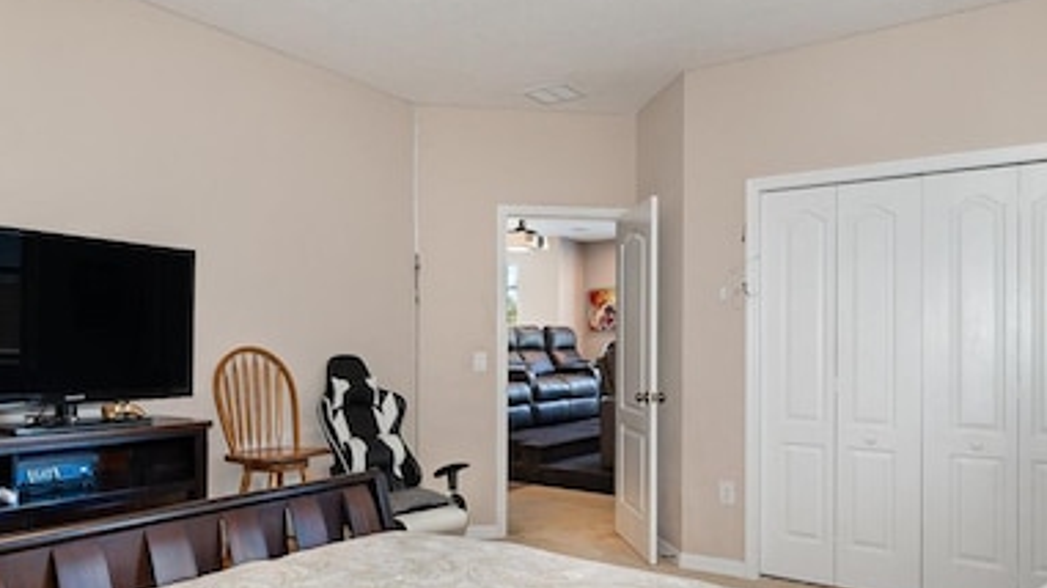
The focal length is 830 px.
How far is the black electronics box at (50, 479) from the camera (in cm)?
290.0
